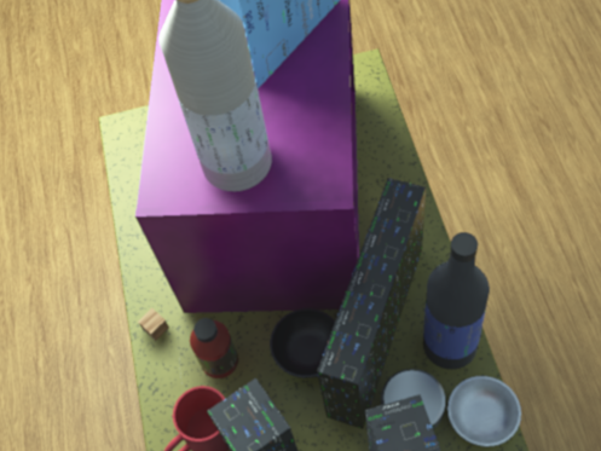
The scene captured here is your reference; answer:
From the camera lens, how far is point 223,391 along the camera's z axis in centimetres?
125.9

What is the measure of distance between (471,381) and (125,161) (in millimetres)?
665

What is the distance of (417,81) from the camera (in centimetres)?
225.6

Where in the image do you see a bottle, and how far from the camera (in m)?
(455, 306), 1.076 m

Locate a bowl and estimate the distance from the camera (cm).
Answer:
[301,341], 128.1 cm

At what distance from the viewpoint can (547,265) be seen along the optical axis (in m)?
1.97

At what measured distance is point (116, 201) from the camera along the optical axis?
1.43m

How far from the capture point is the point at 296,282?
1.23 meters

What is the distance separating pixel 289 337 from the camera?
4.207 ft

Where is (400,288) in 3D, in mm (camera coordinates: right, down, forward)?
(136, 85, 1207)

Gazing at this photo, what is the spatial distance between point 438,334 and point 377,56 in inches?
22.67

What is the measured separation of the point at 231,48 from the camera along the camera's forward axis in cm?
87.8

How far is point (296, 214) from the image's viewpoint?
1.06m

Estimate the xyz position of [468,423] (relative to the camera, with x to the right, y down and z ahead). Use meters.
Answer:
(0.225, 0.266, 1.202)

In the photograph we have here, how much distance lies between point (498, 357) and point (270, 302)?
769 mm
